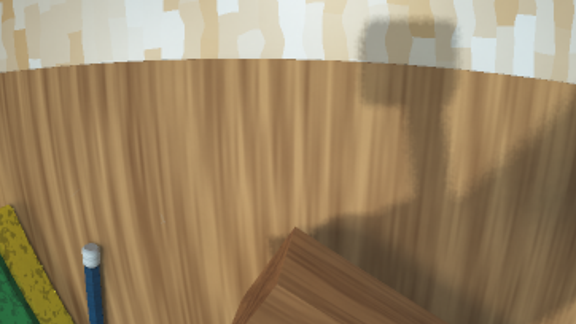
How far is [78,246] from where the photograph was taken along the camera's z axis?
0.216 m

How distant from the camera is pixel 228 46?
175 millimetres

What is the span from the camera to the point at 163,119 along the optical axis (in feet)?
0.615

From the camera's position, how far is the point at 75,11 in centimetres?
18.0

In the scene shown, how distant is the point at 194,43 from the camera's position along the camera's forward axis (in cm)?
17.7

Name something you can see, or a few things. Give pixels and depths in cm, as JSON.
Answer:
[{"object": "sponge", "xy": [8, 297], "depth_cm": 19.9}, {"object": "pencil", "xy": [96, 307], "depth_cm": 21.7}]

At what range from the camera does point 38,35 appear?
186mm
